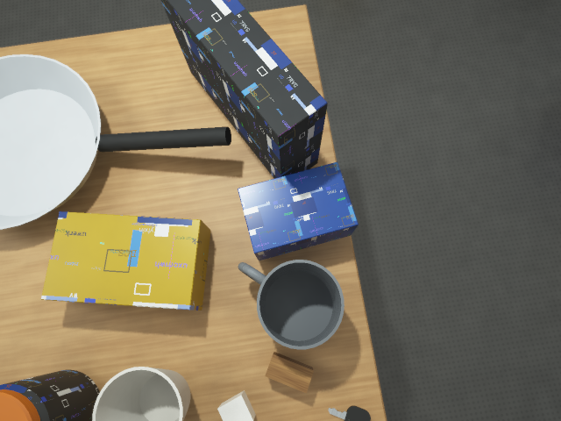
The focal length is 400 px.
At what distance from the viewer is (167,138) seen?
480mm

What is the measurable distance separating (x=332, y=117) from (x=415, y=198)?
39.0cm

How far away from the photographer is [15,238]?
0.518 m

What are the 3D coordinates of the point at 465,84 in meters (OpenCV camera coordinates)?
(0.643, -0.438, 1.396)

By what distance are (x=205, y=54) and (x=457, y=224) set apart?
3.557 feet

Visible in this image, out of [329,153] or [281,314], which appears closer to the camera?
[281,314]

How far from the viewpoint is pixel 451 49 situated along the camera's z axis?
143.3 centimetres

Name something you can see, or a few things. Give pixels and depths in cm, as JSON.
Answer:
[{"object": "block", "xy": [289, 372], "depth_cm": 43.7}, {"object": "box", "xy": [297, 210], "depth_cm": 45.1}, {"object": "mug", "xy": [298, 303], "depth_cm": 48.3}]

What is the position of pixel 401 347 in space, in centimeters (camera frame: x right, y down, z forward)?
(35.6, 40.5, 118.2)

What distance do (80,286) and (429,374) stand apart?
105.0cm

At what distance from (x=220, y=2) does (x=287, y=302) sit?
34.0cm

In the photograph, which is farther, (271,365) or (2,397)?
(271,365)

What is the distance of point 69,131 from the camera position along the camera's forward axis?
55.0cm

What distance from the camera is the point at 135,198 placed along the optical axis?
0.527 m

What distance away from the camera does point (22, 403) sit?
1.149 feet

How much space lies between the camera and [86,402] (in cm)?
42.8

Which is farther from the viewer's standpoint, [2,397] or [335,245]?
[335,245]

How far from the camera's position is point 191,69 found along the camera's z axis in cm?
55.3
